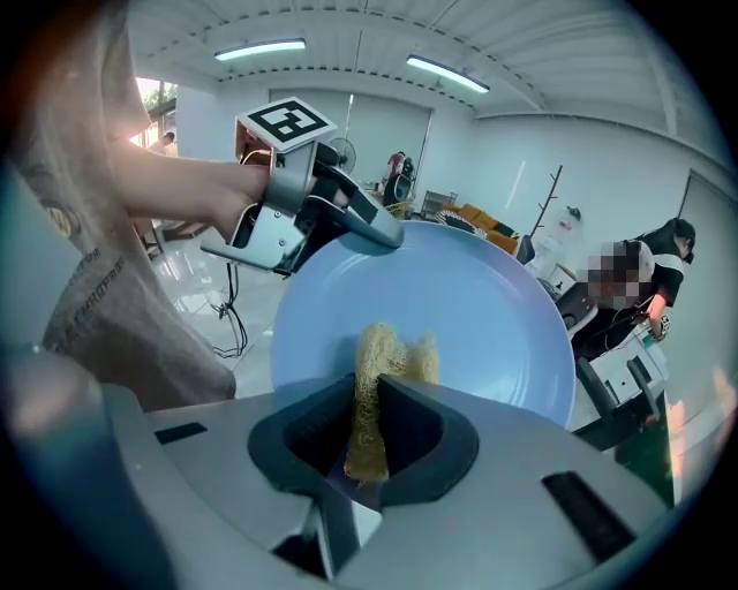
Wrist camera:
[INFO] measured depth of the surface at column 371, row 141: 292.0 cm.
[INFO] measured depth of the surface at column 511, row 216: 227.0 cm.
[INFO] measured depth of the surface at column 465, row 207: 316.8 cm.
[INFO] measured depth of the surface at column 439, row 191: 352.8 cm.
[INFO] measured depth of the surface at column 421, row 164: 317.3 cm.
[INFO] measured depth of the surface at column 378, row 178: 345.1 cm.
